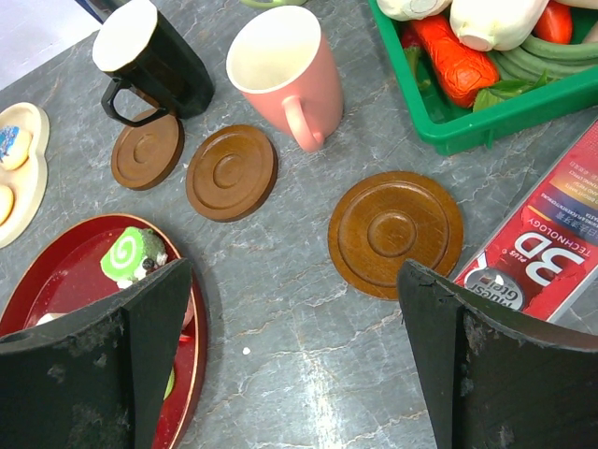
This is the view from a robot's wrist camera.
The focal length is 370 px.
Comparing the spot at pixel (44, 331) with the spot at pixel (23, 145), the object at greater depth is the spot at pixel (23, 145).
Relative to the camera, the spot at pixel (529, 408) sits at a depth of 0.067 m.
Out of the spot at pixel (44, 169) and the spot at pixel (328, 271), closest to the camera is the spot at pixel (328, 271).
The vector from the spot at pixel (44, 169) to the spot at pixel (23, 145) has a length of 0.054 m.
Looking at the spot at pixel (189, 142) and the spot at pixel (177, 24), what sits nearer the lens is the spot at pixel (189, 142).
